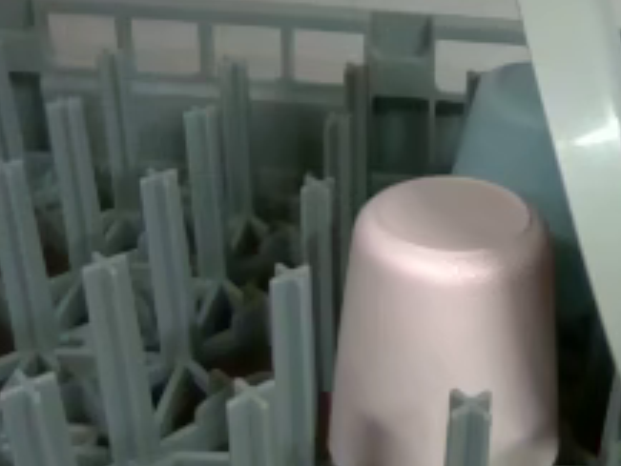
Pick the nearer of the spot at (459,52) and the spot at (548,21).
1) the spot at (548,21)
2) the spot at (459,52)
1)
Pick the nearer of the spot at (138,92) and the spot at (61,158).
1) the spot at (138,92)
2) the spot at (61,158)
2)
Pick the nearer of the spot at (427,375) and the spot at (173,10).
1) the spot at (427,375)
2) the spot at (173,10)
1)
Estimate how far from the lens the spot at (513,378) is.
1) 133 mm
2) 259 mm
2)
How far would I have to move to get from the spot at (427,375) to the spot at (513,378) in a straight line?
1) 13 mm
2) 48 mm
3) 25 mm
3)
